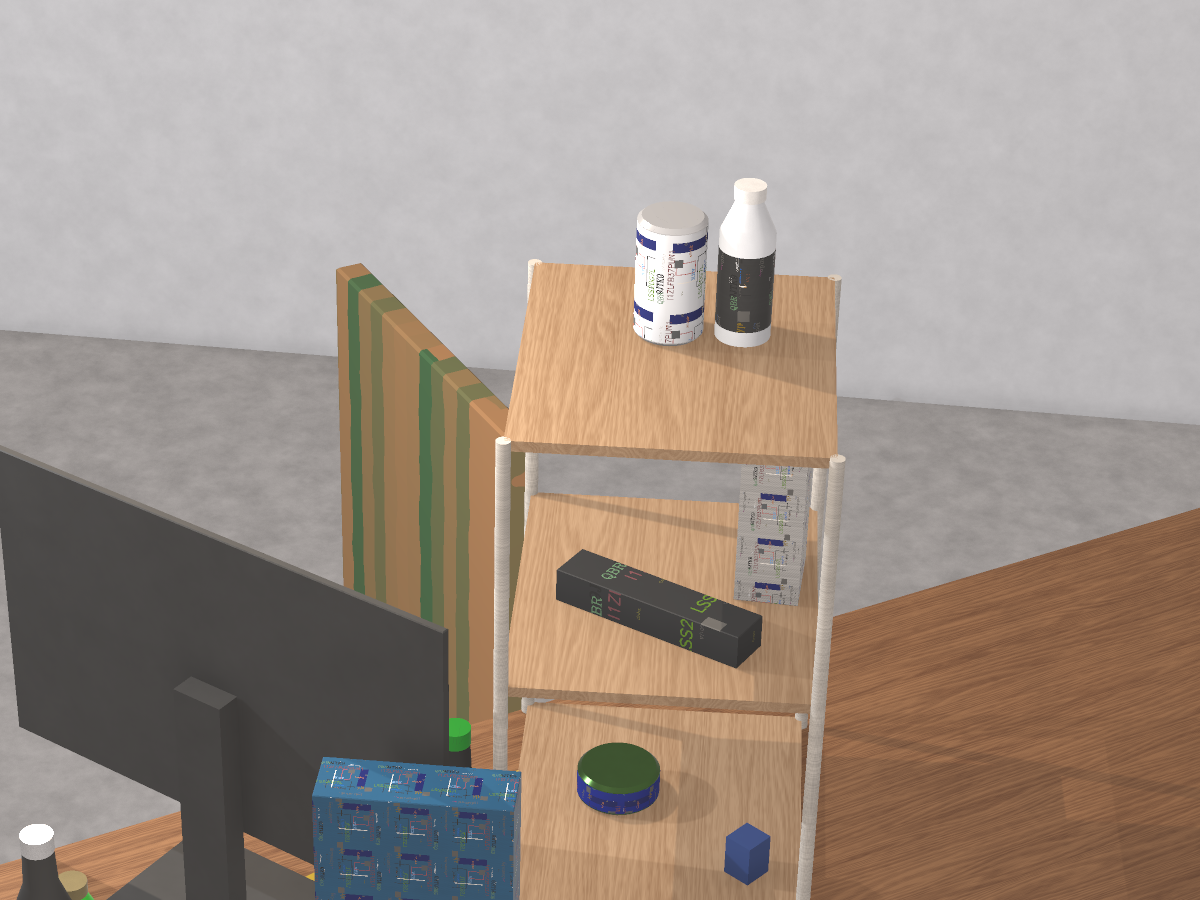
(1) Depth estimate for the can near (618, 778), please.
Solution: That's 2.94 m.
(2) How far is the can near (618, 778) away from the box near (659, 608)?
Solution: Around 0.28 m.
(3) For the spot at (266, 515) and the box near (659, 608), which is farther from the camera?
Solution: The spot at (266, 515) is the more distant one.
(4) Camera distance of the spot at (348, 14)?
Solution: The spot at (348, 14) sits about 5.31 m away.
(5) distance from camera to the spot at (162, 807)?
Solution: About 4.44 m from the camera.
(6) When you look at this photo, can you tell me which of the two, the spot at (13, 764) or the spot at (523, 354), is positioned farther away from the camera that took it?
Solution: The spot at (13, 764) is further.
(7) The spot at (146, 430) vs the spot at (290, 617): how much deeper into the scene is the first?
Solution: 2.86 m, approximately.
